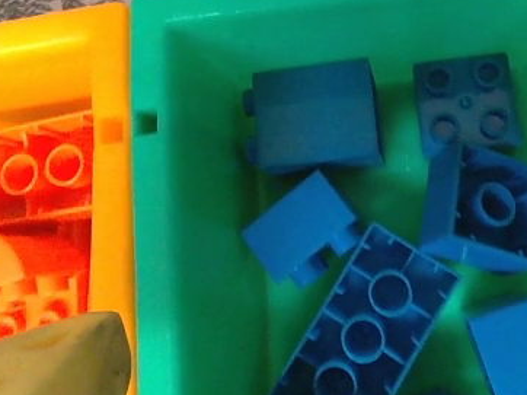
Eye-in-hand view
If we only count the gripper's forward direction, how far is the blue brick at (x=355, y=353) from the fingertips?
5.6 cm
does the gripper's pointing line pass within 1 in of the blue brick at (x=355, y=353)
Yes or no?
No
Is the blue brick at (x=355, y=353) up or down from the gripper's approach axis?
Down
